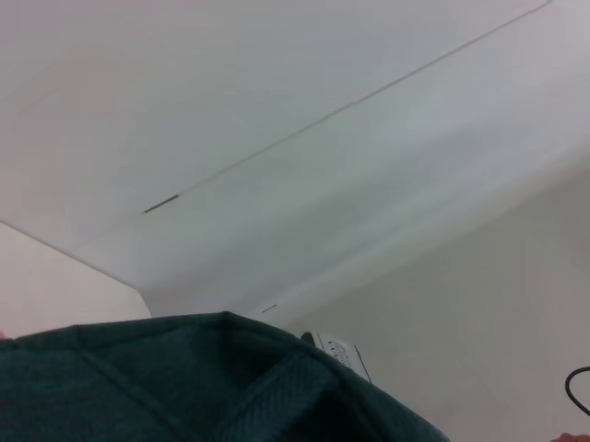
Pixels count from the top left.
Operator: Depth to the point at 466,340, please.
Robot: 141.7 cm
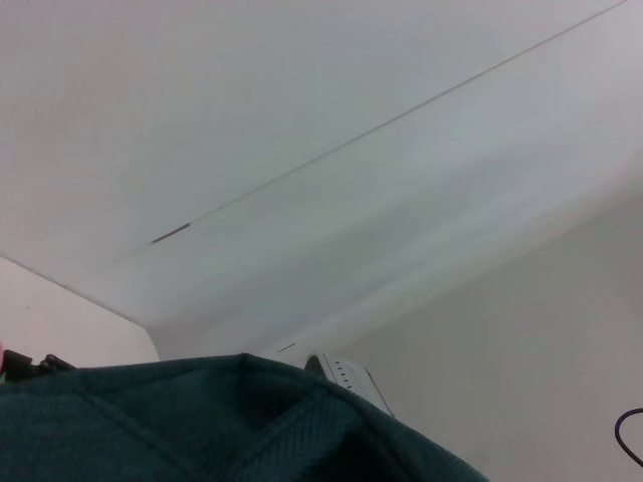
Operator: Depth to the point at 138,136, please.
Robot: 47.5 cm
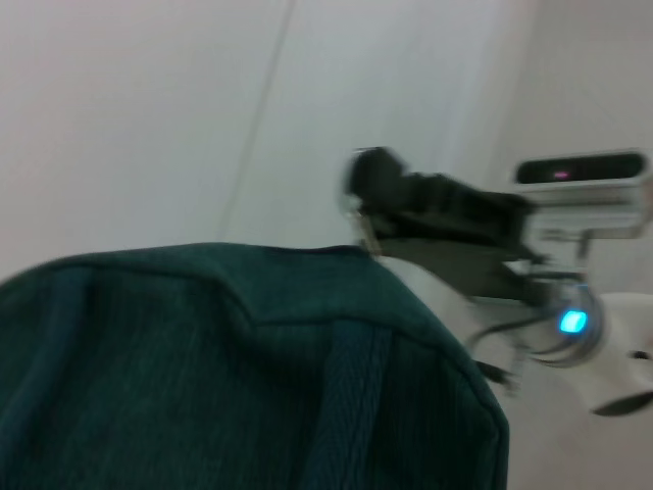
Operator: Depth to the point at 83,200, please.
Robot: 48.6 cm
